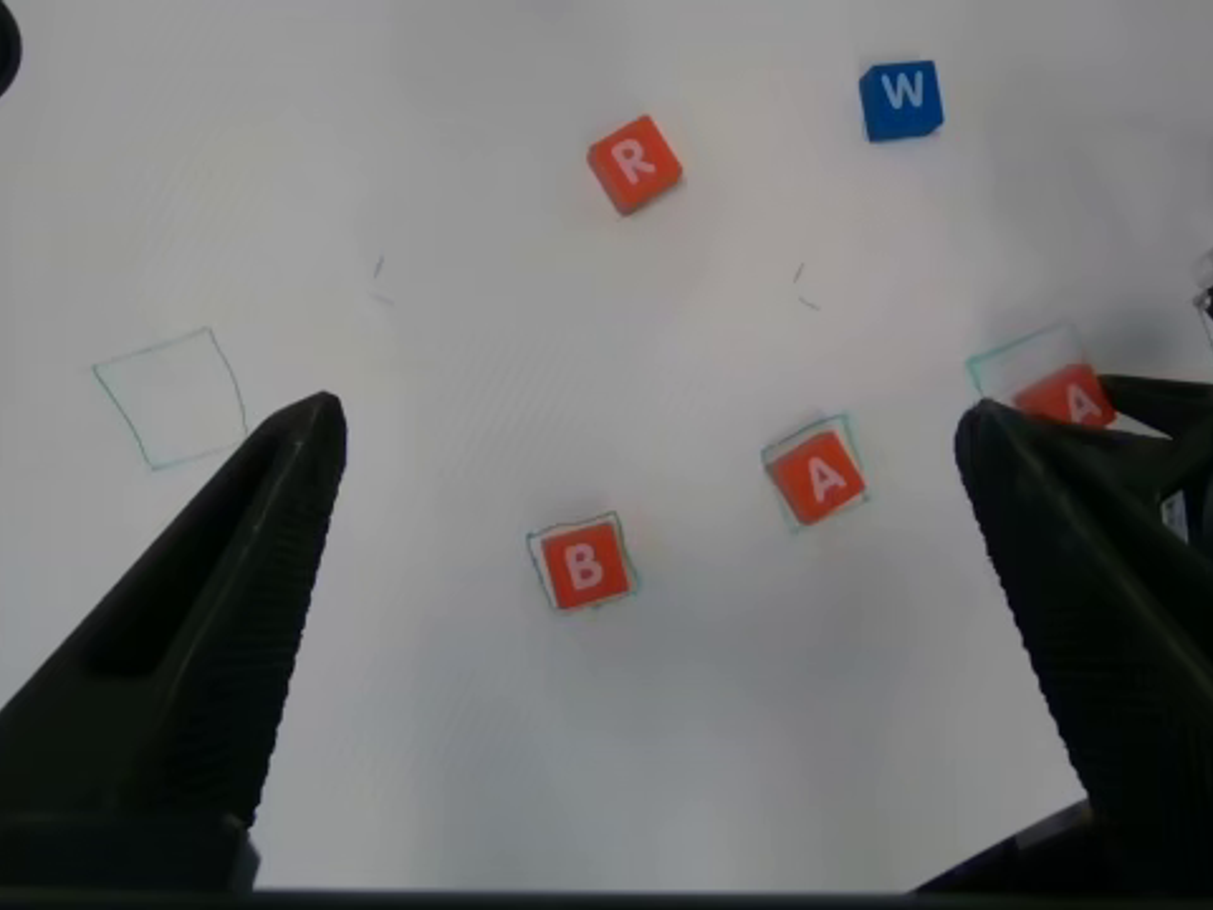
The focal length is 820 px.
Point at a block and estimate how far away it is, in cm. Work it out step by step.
Location: (633, 163)
Endpoints: (602, 185), (668, 144)
Span in the image = √((668 - 602)² + (185 - 144)²) = 78 px
Physical span ≈ 3.3 cm
Depth = focal length × physical span / span in the image = 820 × 3.3 / 78 = 34.7 cm
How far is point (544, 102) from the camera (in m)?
0.35
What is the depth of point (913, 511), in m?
0.37
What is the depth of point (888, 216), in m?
0.37
